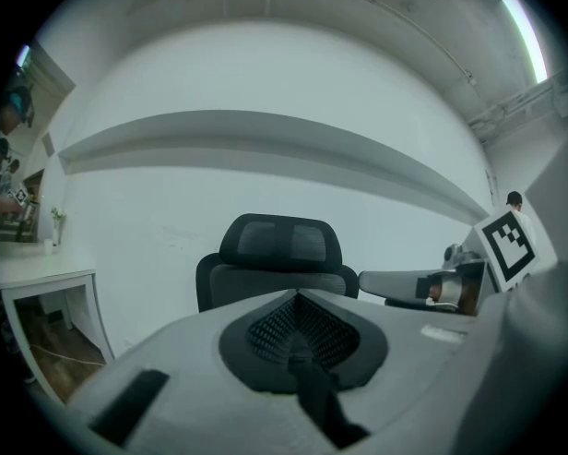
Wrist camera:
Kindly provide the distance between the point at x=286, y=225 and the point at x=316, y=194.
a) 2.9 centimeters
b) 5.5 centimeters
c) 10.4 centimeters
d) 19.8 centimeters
d
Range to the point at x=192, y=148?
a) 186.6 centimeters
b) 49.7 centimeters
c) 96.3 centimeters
b
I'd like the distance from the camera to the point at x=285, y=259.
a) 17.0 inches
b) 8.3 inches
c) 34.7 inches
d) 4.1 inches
a
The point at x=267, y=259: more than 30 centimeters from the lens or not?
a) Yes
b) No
a
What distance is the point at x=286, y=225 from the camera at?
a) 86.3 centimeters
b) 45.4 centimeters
b
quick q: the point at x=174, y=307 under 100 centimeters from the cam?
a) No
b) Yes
b
